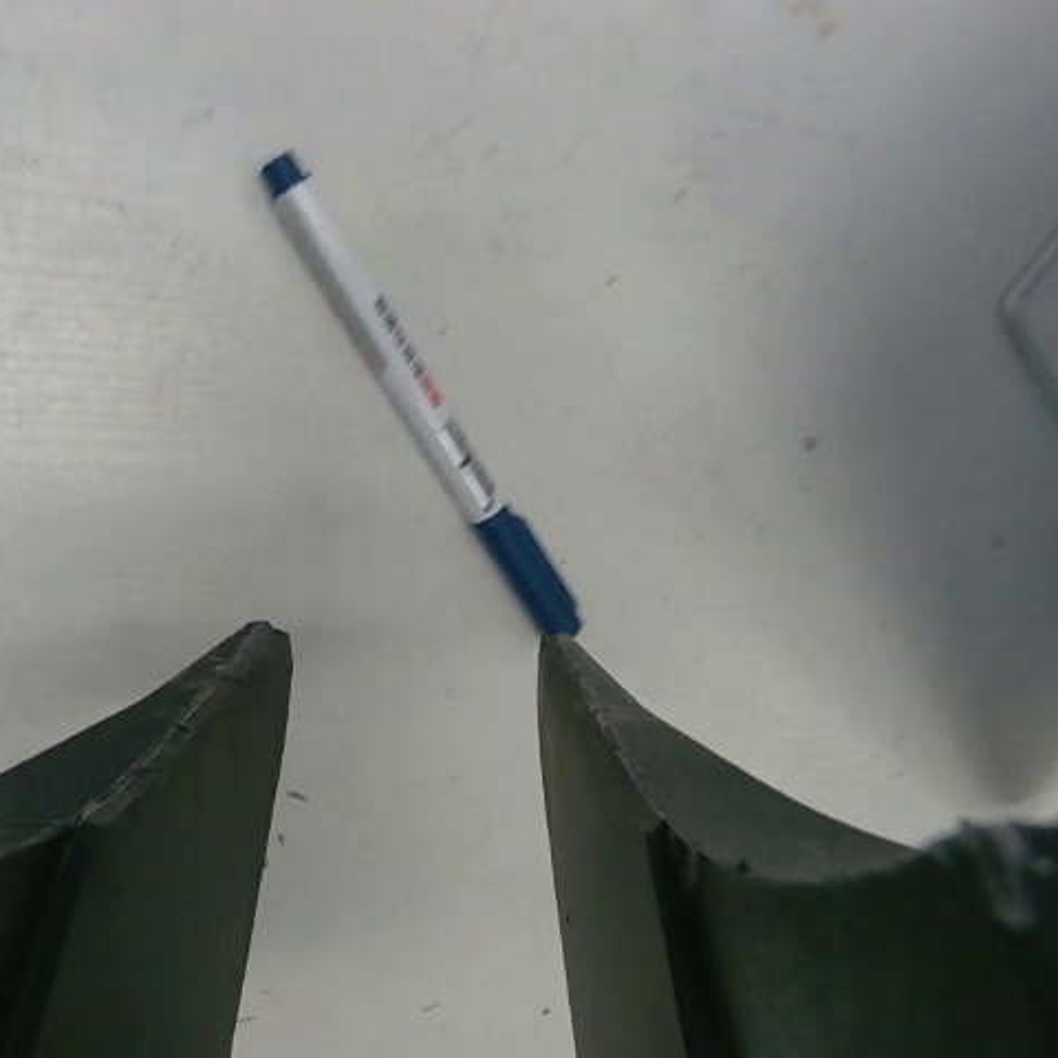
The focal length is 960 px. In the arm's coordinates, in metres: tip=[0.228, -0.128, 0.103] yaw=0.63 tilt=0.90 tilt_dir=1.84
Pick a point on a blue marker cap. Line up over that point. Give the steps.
Blue marker cap: at (519, 556)
Spot straight below the gripper: (269, 585)
Gap right in the picture: about 0.066 m
Gap up in the picture: about 0.005 m
Picture right, in the arm's axes = (cos(yaw), sin(yaw)) = (cos(0.63), sin(0.63)) = (0.808, 0.589)
Picture up, in the arm's axes = (-sin(yaw), cos(yaw)) = (-0.589, 0.808)
Move = gap right * picture right + gap up * picture up = 0.066 * (0.808, 0.589) + 0.005 * (-0.589, 0.808) = (0.050, 0.043) m
New position = tip + move = (0.228, -0.128) + (0.050, 0.043) = (0.278, -0.085) m
Distance to move = sqrt(0.050^2 + 0.043^2) = 0.066 m
Lined up before moving (within 0.02 m)? 0.066 >= 0.02, so no
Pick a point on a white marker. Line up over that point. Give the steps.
White marker: at (358, 298)
Spot straight below the gripper: (269, 585)
Gap right in the picture: about 0.020 m
Gap up in the picture: about 0.070 m
Picture right, in the arm's axes = (cos(yaw), sin(yaw)) = (cos(0.63), sin(0.63)) = (0.808, 0.589)
Picture up, in the arm's axes = (-sin(yaw), cos(yaw)) = (-0.589, 0.808)
Move = gap right * picture right + gap up * picture up = 0.020 * (0.808, 0.589) + 0.070 * (-0.589, 0.808) = (-0.025, 0.068) m
New position = tip + move = (0.228, -0.128) + (-0.025, 0.068) = (0.203, -0.060) m
Distance to move = sqrt((-0.025)^2 + 0.068^2) = 0.072 m
Lined up before moving (within 0.02 m)? 0.072 >= 0.02, so no
